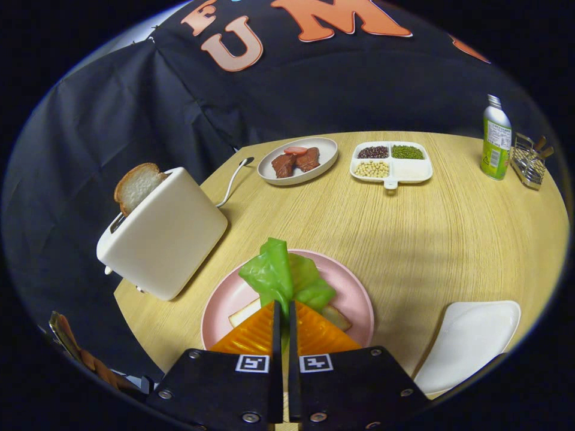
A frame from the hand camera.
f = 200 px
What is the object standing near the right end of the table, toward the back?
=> A green and white bottle
Can you tell how far pixel (331, 255) is from the camera?
=> 253 mm or so.
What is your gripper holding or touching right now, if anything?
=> The gripper is holding a green lettuce leaf.
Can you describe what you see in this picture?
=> A gripper with orange fingers is over a pink plate of food on a wooden table, with a toaster holding bread, a plate of reddish-brown food, a divided dish of beans, a bottle and a white dish around it.
